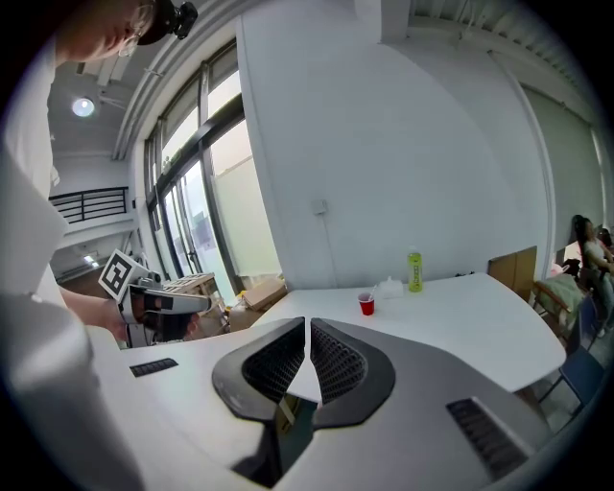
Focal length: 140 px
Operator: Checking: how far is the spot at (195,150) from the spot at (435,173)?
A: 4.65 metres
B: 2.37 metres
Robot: B
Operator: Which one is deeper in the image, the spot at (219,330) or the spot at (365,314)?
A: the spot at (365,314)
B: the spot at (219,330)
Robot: B
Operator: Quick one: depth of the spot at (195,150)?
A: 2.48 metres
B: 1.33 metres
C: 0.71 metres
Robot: B
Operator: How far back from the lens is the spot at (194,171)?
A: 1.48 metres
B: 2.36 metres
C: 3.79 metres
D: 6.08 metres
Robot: A
